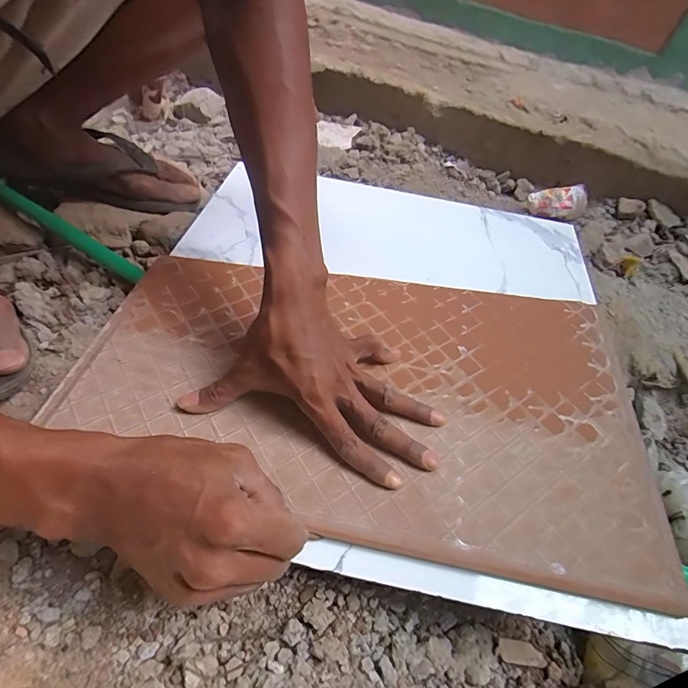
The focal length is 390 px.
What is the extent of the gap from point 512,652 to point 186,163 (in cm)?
76.1

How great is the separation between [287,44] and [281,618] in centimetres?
40.3

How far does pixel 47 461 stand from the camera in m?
0.195

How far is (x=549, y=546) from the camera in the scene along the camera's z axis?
0.894 feet

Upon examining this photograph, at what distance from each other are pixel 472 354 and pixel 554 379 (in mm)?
79

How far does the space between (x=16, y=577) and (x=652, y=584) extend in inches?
17.13

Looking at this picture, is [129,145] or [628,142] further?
[628,142]

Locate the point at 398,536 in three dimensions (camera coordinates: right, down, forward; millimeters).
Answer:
(39, 137, 270)

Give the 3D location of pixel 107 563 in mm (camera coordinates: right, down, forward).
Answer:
(-169, 157, 276)

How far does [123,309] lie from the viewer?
37.7cm

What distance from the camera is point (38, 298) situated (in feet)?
1.320

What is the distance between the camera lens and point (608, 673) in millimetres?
329

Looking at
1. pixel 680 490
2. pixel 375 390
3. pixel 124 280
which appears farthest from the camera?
pixel 124 280

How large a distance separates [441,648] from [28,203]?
0.606 m

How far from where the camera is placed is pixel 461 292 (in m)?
0.430

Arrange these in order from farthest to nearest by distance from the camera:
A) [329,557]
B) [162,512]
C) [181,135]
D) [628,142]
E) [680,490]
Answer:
[628,142] > [181,135] > [680,490] > [329,557] > [162,512]

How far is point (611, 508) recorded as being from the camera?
0.292 m

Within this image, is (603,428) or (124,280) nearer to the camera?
(603,428)

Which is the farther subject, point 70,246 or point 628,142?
point 628,142

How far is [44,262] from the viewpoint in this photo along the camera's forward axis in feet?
1.492

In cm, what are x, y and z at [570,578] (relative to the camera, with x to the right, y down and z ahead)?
(15.7, 16.3, 26.2)

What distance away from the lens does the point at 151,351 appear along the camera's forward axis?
1.152 feet

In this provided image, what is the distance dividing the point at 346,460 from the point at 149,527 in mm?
141
